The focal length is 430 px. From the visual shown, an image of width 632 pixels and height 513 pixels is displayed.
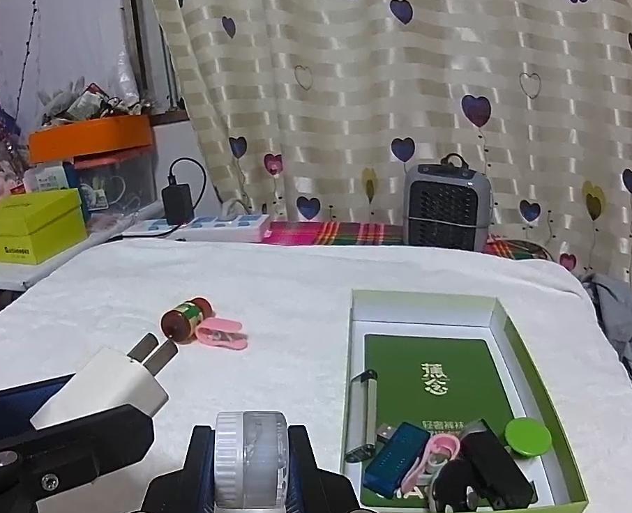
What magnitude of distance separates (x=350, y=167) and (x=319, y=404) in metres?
0.619

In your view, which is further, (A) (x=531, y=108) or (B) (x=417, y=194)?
(A) (x=531, y=108)

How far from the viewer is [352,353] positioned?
1.180 feet

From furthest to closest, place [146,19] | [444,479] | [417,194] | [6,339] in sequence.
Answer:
1. [146,19]
2. [417,194]
3. [6,339]
4. [444,479]

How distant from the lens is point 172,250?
0.612 metres

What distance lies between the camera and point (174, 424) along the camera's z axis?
0.944ft

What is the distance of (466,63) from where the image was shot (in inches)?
28.90

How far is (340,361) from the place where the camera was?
1.178 feet

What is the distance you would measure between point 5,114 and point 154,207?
1.953 ft

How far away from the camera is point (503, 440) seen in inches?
9.07

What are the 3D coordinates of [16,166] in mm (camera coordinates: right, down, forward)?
(-782, -282, 934)

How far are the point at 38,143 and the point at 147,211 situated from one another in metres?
0.326

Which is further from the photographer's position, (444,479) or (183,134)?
(183,134)

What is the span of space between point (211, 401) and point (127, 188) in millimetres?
764

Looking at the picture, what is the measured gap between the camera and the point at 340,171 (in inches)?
33.63

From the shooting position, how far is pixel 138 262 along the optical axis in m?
0.574

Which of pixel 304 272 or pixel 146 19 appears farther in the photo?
pixel 146 19

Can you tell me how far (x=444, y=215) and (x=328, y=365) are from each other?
0.288 m

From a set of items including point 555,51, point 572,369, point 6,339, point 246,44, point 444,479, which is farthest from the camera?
point 246,44

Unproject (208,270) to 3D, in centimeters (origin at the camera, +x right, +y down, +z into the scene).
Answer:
(-13.6, 1.7, 53.6)

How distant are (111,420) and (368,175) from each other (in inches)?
30.92

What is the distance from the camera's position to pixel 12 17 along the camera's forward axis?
0.878 metres

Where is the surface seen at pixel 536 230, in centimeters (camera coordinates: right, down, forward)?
(47.4, -7.3, 83.3)
